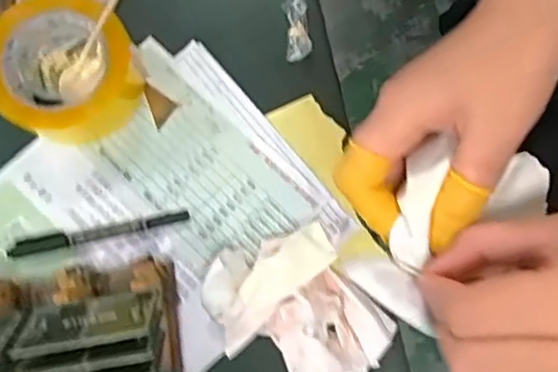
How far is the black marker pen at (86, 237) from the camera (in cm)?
52.5
